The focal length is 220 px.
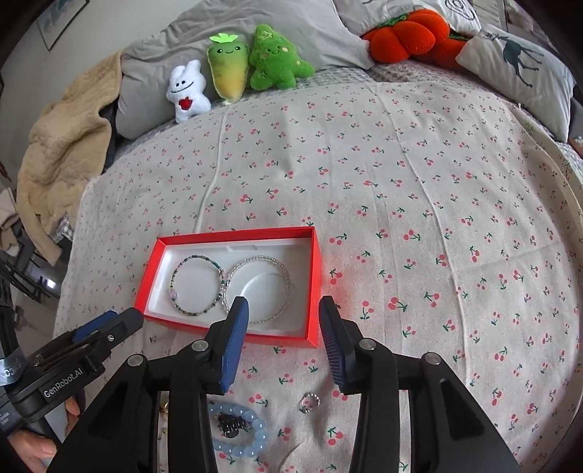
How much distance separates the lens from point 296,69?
0.434 meters

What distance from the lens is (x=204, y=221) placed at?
29.4 centimetres

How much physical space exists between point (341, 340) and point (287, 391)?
12.9 centimetres

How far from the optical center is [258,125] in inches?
13.75

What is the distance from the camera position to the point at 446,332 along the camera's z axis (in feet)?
0.481

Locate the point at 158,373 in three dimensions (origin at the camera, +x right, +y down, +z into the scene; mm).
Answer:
(-45, 45, 60)

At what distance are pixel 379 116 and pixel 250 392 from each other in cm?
40.9

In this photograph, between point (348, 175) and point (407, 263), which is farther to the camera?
point (348, 175)

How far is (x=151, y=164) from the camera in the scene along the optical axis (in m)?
0.404

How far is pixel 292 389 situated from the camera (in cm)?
16.5

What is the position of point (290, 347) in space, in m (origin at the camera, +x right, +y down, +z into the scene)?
(0.005, 0.092, 0.188)

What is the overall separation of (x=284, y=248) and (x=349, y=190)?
0.373 feet

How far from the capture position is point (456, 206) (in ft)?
0.667

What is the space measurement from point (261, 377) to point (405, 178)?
0.917 feet

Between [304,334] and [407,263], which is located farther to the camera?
[407,263]

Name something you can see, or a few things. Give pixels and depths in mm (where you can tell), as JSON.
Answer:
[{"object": "small silver ring", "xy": [310, 394]}, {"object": "black charm", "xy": [231, 422], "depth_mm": 151}, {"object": "pale blue bead bracelet", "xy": [261, 426]}]

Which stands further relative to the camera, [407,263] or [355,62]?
[355,62]

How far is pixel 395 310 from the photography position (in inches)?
6.92
